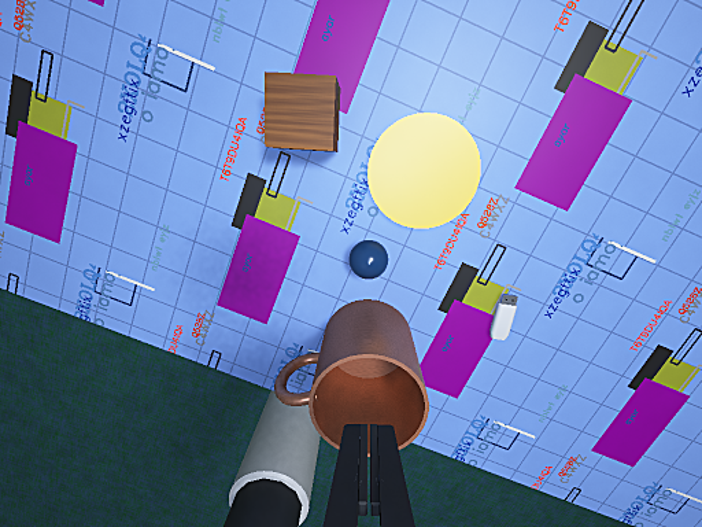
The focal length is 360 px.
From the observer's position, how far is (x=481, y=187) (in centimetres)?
31.9

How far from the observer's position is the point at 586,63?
0.290 m

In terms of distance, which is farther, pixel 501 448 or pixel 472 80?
pixel 501 448

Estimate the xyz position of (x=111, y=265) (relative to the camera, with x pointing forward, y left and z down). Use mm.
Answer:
(353, 232, 2)

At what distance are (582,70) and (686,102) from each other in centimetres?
9.0

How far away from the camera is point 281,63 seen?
298mm

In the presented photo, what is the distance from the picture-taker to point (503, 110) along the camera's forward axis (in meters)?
0.302

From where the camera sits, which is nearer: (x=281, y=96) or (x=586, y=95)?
(x=281, y=96)

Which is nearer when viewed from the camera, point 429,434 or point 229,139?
point 229,139

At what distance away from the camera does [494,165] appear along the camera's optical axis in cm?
31.4

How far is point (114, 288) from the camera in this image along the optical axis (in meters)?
0.360

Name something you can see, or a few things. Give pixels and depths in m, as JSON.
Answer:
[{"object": "ball", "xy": [368, 260], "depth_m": 0.306}, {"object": "block", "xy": [302, 111], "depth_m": 0.261}, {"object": "plug", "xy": [503, 317], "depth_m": 0.344}, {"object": "coaster", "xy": [424, 170], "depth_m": 0.313}, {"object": "mug", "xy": [362, 378], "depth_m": 0.372}]

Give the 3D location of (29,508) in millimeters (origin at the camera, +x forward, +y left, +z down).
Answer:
(1515, 1338, 1019)

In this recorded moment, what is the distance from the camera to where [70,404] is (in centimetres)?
136.2

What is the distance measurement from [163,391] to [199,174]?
49.98 inches

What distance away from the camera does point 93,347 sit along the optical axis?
4.236 feet

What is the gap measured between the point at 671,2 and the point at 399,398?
1.241 feet

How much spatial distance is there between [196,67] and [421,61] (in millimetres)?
185
